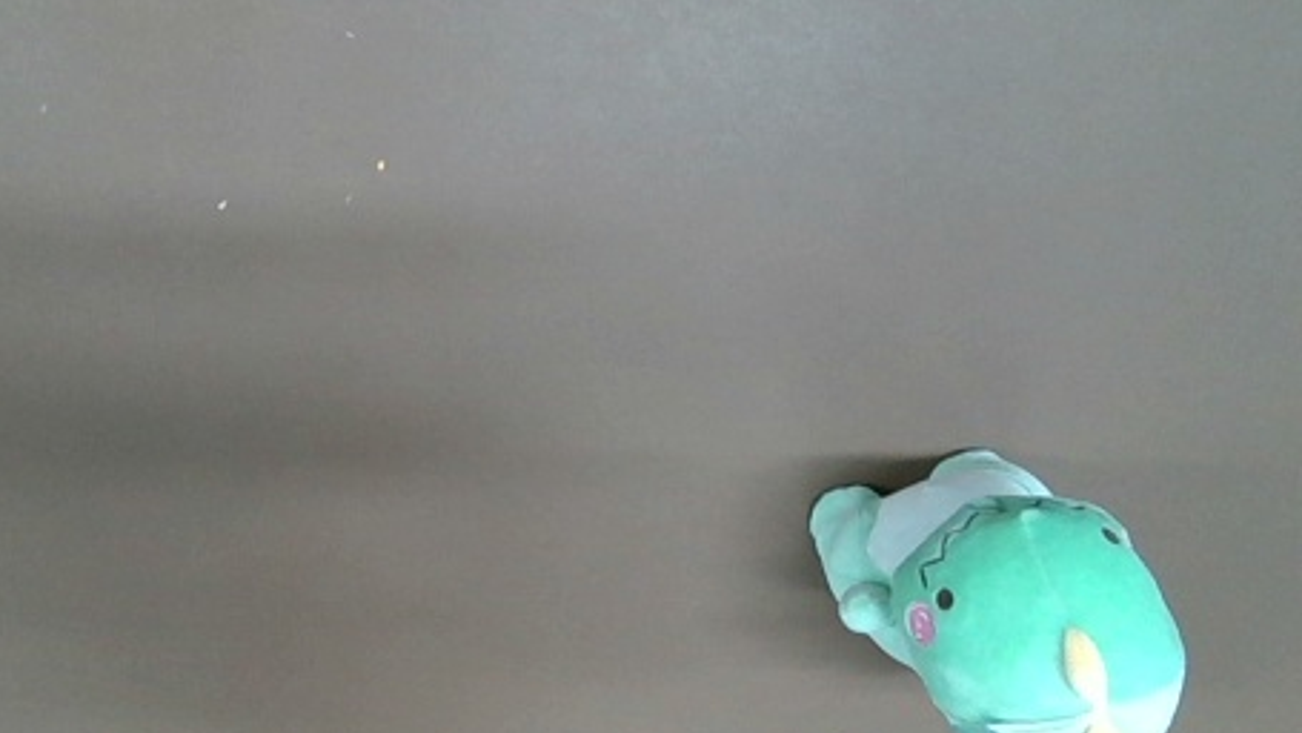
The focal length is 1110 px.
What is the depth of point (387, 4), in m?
0.526
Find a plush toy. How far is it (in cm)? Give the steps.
Pixel: (1014, 591)
Endpoints: (927, 688), (1103, 512)
Span in pixels = sqrt((1103 - 927)**2 + (688 - 512)**2) = 249 px
Physical span ~ 9.7 cm
Distance = focal length * physical span / span in pixels = 1110 * 9.7 / 249 = 43.2 cm
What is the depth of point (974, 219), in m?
0.544
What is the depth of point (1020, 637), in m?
0.407
